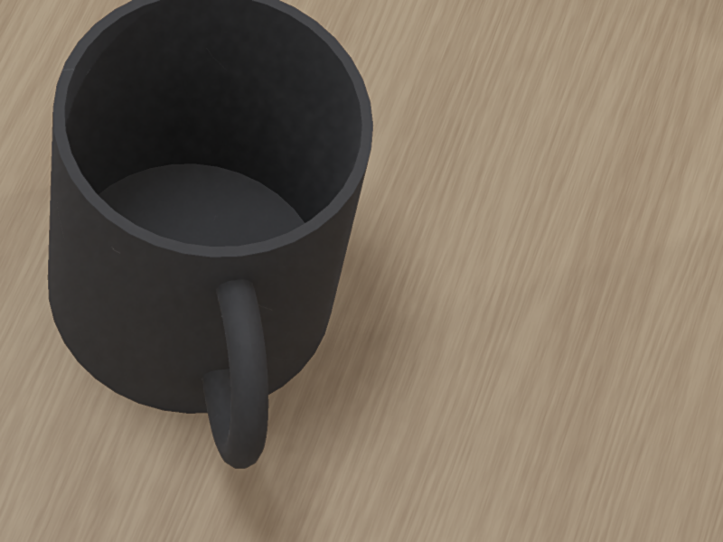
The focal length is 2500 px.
The point at x=496, y=284 appears at a camera distance of 75.0 cm.
From where the picture was taken, the point at x=619, y=139 is about 78.0 cm away.
The distance between the lens and the mug at x=210, y=172 is 75.1 cm.
The point at x=225, y=70 is at a depth of 70.7 cm.
